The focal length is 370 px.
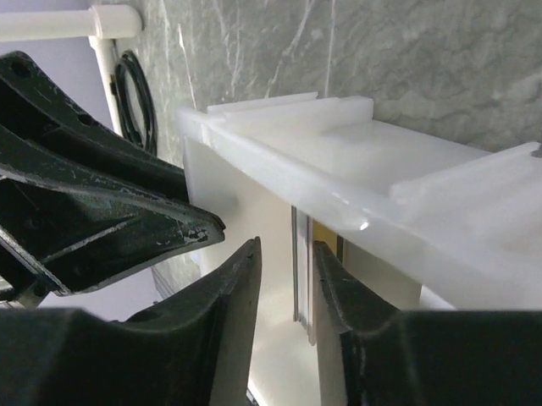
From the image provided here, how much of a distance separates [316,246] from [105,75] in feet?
1.927

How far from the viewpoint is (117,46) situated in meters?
0.578

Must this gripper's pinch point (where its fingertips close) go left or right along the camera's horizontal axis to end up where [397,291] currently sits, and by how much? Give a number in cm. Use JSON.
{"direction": "right", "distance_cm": 5.3}

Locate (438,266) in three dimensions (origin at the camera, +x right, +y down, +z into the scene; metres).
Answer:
(0.033, 0.012, 0.069)

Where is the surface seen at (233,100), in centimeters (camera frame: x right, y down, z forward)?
(-2.8, -7.9, 28.5)

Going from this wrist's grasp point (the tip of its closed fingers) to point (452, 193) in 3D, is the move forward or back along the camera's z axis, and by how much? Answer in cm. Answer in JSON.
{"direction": "back", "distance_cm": 6.5}

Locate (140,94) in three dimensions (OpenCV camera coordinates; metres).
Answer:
(-0.173, -0.145, 0.502)

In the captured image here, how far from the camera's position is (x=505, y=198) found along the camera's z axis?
8.2 centimetres

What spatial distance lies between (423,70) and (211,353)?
124mm

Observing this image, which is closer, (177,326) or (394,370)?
(394,370)

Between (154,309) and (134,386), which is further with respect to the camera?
(154,309)

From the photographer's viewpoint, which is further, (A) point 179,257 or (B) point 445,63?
(A) point 179,257

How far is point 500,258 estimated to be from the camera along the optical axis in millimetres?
63

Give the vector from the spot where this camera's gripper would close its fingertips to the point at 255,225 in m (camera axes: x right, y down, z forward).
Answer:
(-0.013, -0.007, 0.031)

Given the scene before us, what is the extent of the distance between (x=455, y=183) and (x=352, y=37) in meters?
0.104

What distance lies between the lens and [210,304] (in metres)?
0.082

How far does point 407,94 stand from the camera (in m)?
0.145

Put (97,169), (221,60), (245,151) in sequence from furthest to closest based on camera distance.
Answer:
(221,60) > (97,169) > (245,151)

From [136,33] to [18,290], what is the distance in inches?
14.16

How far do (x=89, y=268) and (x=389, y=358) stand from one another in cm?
17.7

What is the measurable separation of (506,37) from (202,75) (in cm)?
25.9

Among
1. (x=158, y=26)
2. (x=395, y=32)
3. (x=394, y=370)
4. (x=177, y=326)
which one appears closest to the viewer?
(x=394, y=370)

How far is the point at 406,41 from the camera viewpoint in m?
0.139

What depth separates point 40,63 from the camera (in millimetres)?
720

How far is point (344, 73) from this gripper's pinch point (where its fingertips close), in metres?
0.089

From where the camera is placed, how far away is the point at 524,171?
0.094 m

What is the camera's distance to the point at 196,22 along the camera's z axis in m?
0.307
